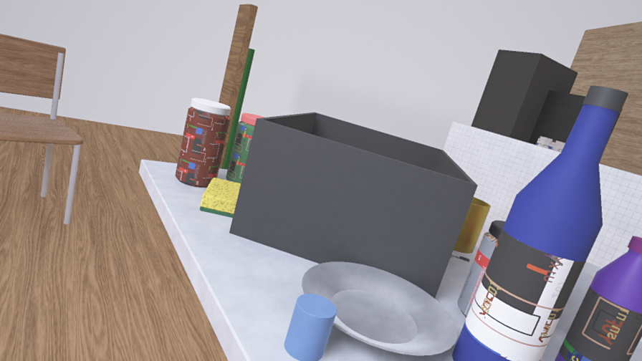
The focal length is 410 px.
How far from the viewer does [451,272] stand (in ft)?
2.232

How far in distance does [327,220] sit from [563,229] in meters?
0.286

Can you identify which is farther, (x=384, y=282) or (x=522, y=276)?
(x=384, y=282)

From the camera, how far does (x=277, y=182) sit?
56.2 centimetres

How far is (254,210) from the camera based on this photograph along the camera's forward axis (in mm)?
576

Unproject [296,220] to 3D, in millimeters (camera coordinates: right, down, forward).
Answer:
(-33, 55, 567)

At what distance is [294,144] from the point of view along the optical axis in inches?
21.56

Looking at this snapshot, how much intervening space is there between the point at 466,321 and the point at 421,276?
0.121m

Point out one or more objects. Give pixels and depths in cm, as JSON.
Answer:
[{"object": "sponge", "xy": [220, 198], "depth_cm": 63.8}, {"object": "bottle", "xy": [542, 245], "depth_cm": 36.6}, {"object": "cylinder", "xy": [309, 327], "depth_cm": 35.9}, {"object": "plate", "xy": [382, 309], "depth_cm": 49.1}]

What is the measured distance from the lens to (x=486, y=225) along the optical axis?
3.688 ft

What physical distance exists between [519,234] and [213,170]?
53.2cm

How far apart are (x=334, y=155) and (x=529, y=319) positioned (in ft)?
0.948

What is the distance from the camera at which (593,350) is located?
446 mm

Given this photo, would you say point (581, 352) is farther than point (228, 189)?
No

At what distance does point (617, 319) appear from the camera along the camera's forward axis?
1.418 ft

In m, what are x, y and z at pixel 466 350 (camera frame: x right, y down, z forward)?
(0.148, 0.173, 0.415)

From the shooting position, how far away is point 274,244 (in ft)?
1.902

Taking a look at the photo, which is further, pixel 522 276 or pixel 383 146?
pixel 383 146
